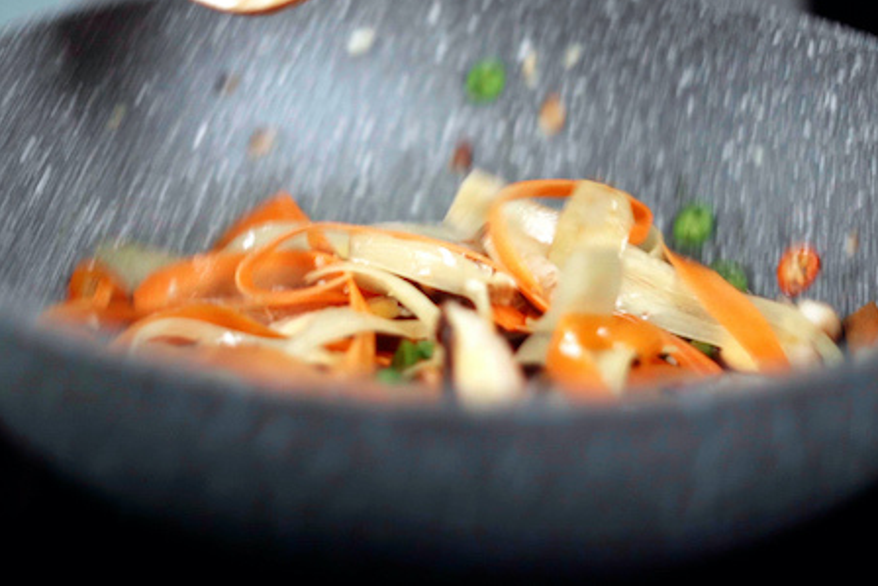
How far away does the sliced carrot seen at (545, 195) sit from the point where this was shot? 0.445m
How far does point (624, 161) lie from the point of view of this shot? 0.476m
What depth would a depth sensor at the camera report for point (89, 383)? 0.270m
